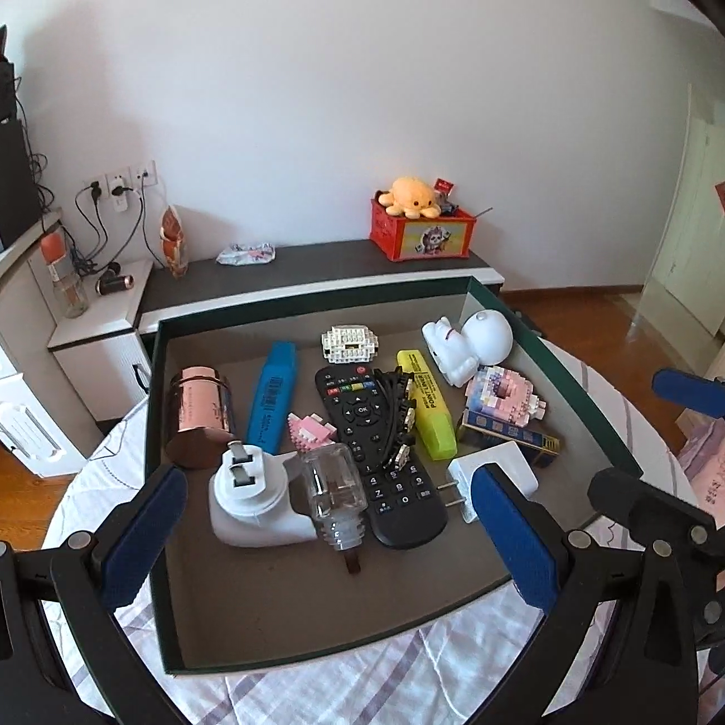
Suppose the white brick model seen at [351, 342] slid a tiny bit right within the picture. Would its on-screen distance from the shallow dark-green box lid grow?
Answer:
yes
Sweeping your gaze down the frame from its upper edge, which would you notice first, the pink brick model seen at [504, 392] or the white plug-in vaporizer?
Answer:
the pink brick model
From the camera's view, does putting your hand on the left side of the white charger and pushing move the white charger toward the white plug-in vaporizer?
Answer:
no
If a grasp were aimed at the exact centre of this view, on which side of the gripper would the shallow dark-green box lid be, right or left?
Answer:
left
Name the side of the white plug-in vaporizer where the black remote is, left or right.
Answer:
right
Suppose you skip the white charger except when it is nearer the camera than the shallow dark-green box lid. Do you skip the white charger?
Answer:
yes
